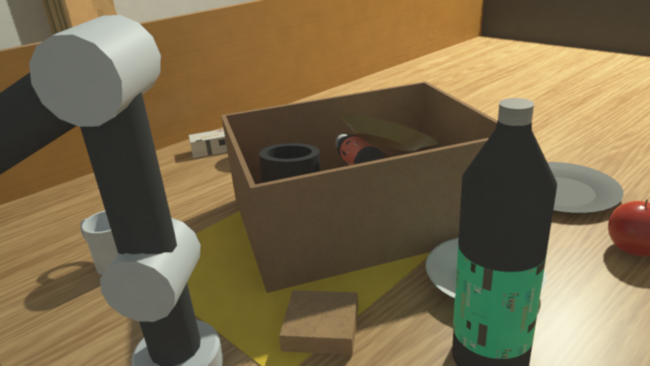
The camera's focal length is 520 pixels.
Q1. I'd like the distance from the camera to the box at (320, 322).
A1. about 0.640 m

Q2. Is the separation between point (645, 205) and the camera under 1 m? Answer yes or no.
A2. yes

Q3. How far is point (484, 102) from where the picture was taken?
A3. about 1.377 m

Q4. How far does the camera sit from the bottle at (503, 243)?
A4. about 0.489 m

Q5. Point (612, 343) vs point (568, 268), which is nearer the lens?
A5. point (612, 343)

